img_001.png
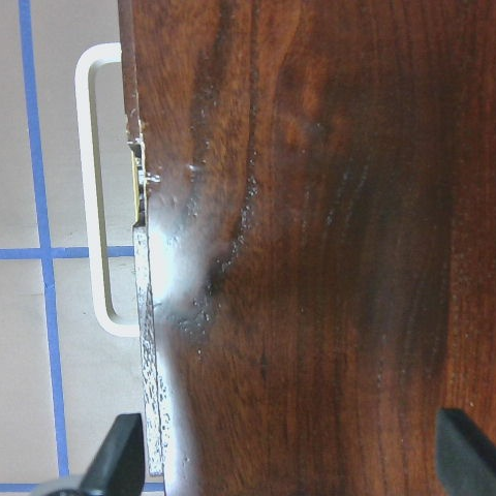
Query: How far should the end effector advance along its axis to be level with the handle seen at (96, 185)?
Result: 12.7 cm
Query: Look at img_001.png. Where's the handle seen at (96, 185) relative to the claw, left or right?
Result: left
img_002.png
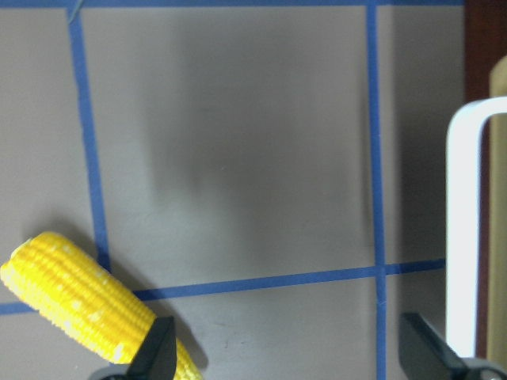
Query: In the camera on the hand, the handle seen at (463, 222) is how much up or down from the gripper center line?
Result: up by 4.0 cm
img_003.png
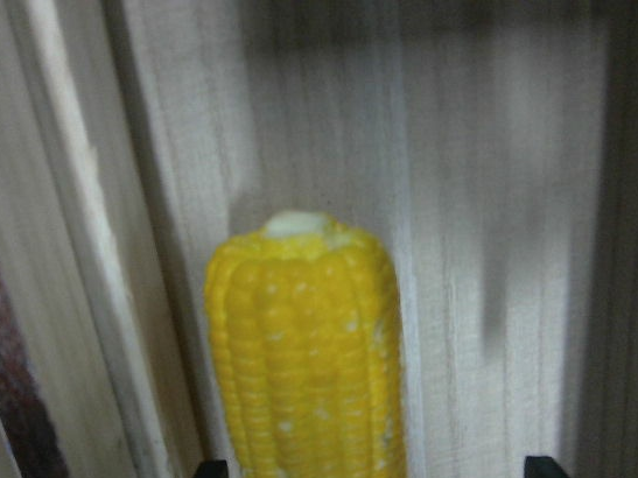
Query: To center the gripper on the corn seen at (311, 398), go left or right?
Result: left
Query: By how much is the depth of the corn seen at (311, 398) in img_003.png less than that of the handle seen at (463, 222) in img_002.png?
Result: 5.0 cm
